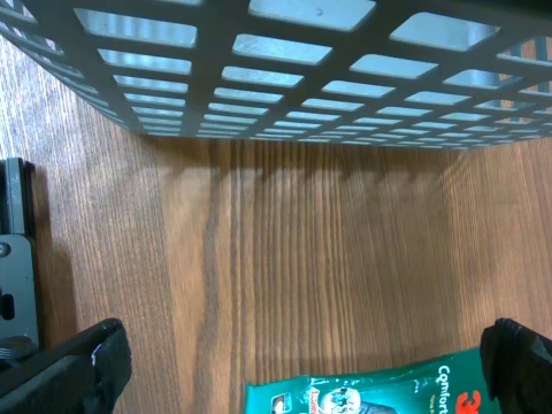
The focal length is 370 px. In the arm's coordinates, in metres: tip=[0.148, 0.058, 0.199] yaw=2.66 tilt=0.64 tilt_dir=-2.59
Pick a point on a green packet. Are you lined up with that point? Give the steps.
Green packet: at (438, 385)
Going straight down, the gripper lands at: (210, 269)
Offset right in the image ≈ 0.207 m
Offset up in the image ≈ -0.109 m
Image right, in the arm's axes = (cos(yaw), sin(yaw)) = (cos(2.66), sin(2.66)) = (-0.886, 0.463)
Image up, in the arm's axes = (-sin(yaw), cos(yaw)) = (-0.463, -0.886)
Move = offset right × image right + offset up × image up = 0.207 × (-0.886, 0.463) + (-0.109) × (-0.463, -0.886) = (-0.133, 0.192) m
Goal = tip + move = (0.148, 0.058) + (-0.133, 0.192) = (0.015, 0.250) m
Length of the move = √((-0.133)² + 0.192²) = 0.234 m
Lined up (within 0.02 m)? 0.234 ≥ 0.02, so no
